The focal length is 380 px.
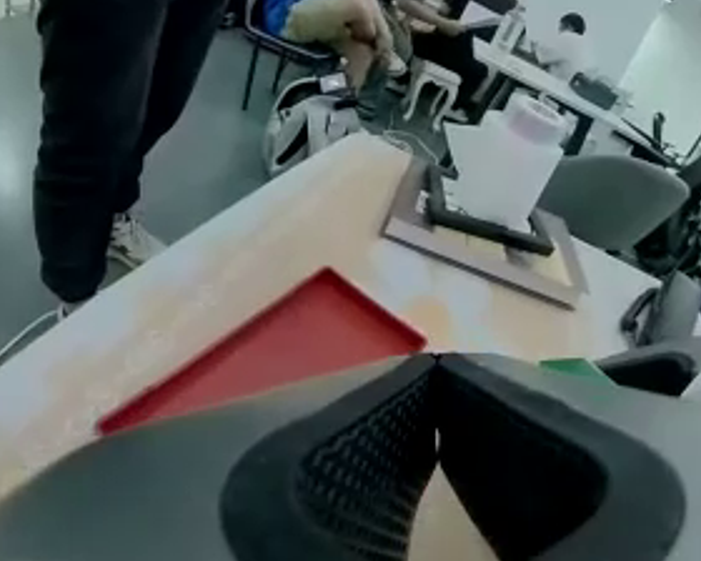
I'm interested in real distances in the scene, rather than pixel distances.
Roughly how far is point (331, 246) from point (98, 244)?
607mm

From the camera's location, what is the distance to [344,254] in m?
0.355

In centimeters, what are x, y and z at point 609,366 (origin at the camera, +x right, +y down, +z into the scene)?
(15.5, 6.2, 20.5)

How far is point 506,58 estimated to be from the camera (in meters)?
1.122

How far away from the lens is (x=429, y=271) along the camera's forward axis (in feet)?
1.212

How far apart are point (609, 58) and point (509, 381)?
11.218 feet

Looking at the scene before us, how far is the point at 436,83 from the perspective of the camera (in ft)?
6.861

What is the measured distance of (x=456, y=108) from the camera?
2.274m

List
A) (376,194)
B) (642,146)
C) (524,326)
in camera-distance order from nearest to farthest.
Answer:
(524,326) → (376,194) → (642,146)

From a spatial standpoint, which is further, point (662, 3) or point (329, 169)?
point (662, 3)

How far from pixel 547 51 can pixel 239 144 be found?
2018 millimetres

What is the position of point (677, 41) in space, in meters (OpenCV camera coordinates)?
(4.034, -2.781, 2.927)

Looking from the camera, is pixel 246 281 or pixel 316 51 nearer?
pixel 246 281

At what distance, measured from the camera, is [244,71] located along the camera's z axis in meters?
2.003

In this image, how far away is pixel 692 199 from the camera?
3.514ft

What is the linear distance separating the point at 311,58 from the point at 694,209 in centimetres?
174.0

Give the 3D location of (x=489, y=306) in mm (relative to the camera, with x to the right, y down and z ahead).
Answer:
(133, 30, 359)

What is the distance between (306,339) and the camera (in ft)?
0.916

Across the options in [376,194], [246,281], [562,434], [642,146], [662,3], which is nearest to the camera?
[562,434]

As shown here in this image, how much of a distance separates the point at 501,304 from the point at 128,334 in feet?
1.035

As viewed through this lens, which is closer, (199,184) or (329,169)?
(329,169)

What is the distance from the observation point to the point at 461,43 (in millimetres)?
1964

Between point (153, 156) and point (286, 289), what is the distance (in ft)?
4.262
